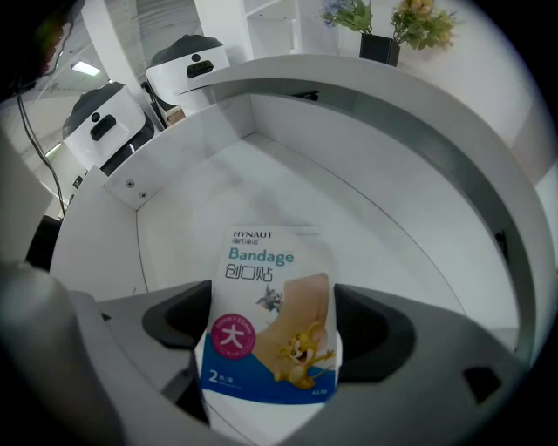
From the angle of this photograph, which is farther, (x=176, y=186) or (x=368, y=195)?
(x=176, y=186)

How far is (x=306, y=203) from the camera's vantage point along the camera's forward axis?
0.485ft

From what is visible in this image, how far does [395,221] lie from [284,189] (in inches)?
5.53

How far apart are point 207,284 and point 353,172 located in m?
0.18

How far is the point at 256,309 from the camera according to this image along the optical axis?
3.23 inches

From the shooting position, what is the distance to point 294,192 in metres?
0.16

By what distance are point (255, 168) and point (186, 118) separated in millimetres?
138

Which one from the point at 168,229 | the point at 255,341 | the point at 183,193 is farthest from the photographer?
the point at 183,193

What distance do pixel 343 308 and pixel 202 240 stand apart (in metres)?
0.14

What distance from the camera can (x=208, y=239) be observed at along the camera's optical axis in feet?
0.44

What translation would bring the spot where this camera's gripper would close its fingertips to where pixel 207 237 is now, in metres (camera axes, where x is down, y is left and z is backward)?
(-0.037, 0.066, -0.030)

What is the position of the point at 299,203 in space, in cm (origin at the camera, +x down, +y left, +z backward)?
(-2.3, -3.0, -14.9)

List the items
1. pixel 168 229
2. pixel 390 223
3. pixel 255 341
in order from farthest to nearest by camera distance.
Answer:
pixel 168 229 → pixel 390 223 → pixel 255 341

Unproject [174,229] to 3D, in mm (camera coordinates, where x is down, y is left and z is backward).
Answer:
(8, 126, -144)

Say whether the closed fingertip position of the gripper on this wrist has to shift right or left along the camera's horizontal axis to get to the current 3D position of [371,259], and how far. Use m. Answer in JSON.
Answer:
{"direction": "right", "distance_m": 0.107}

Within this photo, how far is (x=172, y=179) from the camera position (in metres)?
0.19

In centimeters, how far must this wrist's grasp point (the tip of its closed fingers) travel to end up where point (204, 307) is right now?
5.2

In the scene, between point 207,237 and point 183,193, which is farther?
point 183,193

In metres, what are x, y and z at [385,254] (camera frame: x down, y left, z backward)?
(0.034, -0.121, -0.114)

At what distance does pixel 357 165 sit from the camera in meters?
0.12

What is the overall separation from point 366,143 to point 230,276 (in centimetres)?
17.1

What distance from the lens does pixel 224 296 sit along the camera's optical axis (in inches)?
3.51

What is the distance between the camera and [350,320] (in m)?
0.06

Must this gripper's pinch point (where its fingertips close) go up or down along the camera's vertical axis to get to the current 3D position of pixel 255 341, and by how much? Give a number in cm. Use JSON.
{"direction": "down", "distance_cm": 2.4}

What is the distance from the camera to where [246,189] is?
0.17 meters

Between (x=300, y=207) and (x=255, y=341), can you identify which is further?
(x=300, y=207)

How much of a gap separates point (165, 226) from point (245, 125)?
0.715 ft
